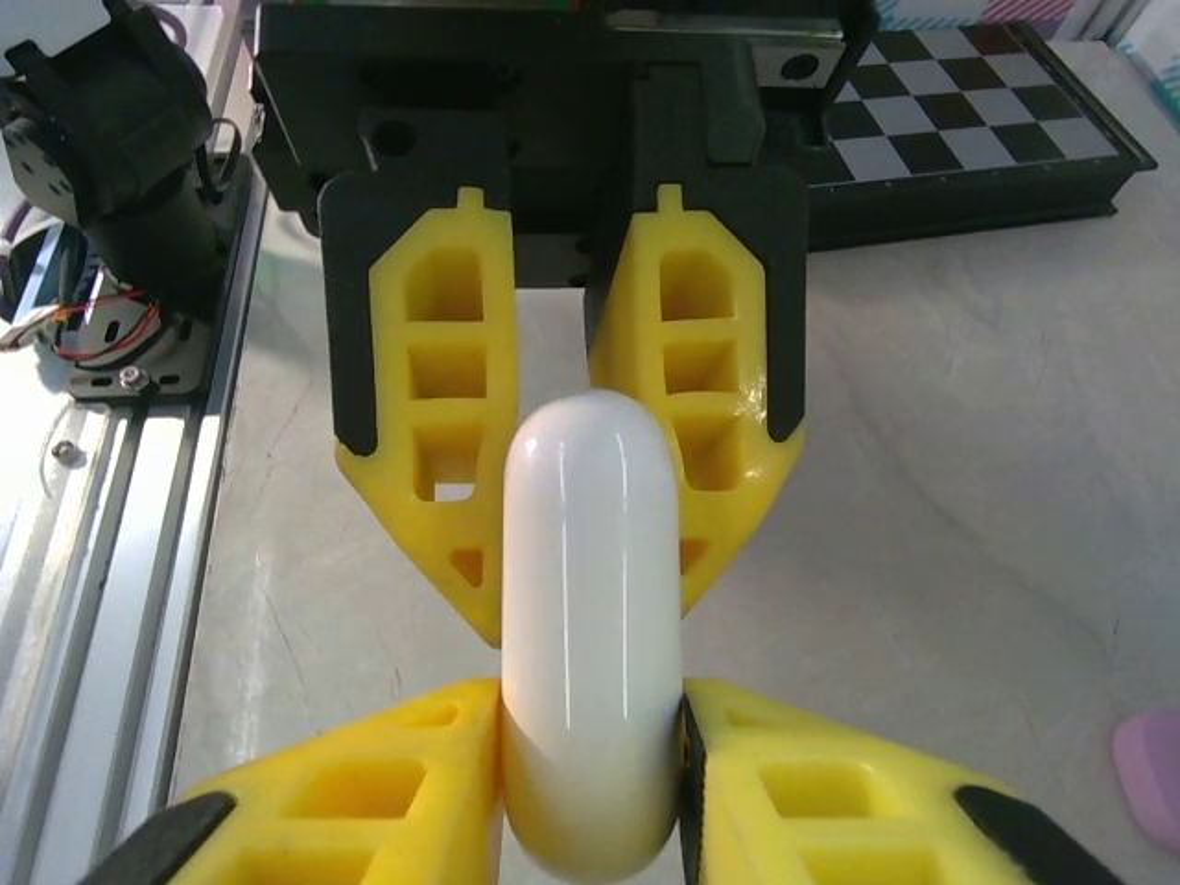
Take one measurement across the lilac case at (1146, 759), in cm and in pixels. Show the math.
Actual size ~ 4.8 cm
Edges: (1146, 714), (1146, 832)
Apparent size = 832 - 714 = 118 px
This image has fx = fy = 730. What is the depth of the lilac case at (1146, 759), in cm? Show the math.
Distance from the camera = focal length * actual size / apparent size = 730 * 4.8 / 118 = 29.7 cm
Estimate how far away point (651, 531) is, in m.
0.081
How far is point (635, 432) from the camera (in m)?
0.082
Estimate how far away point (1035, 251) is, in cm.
50.0
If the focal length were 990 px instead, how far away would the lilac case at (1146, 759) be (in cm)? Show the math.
Distance from the camera = focal length * actual size / apparent size = 990 * 4.8 / 118 = 40.3 cm
